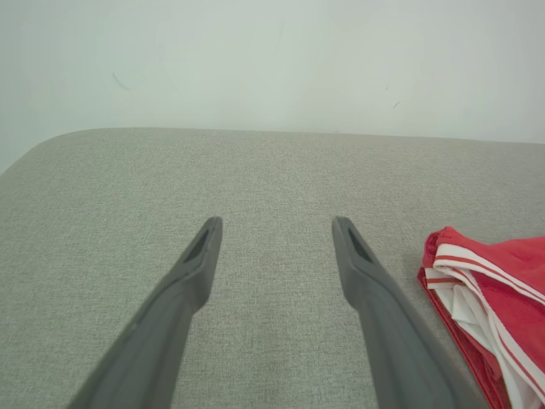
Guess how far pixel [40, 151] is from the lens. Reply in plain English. Pixel [40, 151] sits 37.8 centimetres from the camera.
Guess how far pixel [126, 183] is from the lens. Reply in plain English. Pixel [126, 183] sits 31.0 centimetres from the camera.
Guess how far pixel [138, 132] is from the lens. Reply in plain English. Pixel [138, 132] sits 42.3 centimetres from the camera.
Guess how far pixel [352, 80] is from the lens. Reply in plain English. Pixel [352, 80] sits 55.0 centimetres from the camera.
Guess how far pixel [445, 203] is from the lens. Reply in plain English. Pixel [445, 203] sits 31.4 centimetres from the camera.
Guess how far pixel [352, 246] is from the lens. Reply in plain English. Pixel [352, 246] sits 8.9 centimetres from the camera.
